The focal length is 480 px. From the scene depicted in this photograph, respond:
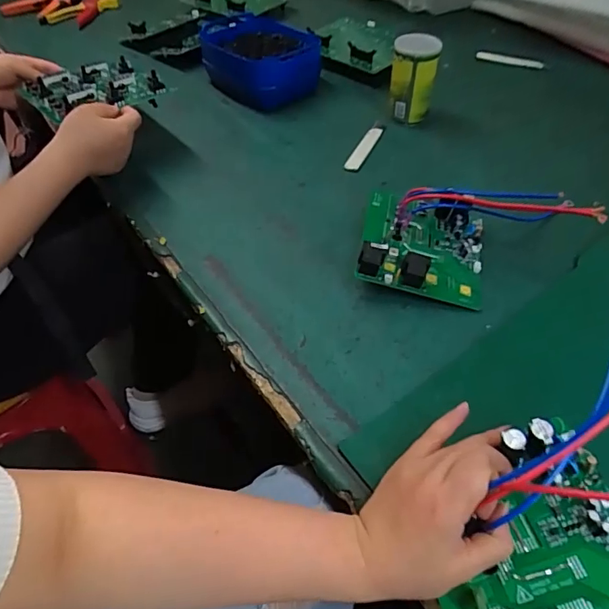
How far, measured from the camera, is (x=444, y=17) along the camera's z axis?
3.258 ft

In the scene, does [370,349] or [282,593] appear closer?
[282,593]

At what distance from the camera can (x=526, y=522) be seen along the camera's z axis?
0.340 metres

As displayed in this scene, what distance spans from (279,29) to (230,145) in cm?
27.3

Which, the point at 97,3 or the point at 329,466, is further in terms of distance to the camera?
the point at 97,3

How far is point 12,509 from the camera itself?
0.255 metres

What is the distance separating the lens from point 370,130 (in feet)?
2.434

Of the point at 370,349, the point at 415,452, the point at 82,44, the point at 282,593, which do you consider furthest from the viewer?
the point at 82,44

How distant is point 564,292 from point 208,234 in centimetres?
41.5

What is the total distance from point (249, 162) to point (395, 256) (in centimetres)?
29.7

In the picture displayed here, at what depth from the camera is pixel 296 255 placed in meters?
0.574

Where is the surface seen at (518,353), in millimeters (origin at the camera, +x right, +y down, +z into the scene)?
(212, 48, 476)

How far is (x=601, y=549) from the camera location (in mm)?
322

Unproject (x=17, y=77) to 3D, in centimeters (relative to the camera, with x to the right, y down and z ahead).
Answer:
(-42.8, -33.8, 72.0)

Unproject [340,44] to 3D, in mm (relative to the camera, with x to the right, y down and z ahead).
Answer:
(68, -487, 905)

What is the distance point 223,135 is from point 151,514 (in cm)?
62.6

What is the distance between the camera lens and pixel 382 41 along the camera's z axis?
0.894 metres

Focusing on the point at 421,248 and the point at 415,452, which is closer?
the point at 415,452

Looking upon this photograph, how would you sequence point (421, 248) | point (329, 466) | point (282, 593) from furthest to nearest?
point (421, 248)
point (329, 466)
point (282, 593)

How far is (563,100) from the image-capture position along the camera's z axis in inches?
30.21

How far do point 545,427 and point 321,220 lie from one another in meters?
0.370

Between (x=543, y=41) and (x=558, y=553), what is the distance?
93.5 centimetres

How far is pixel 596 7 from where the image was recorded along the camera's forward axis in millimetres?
840
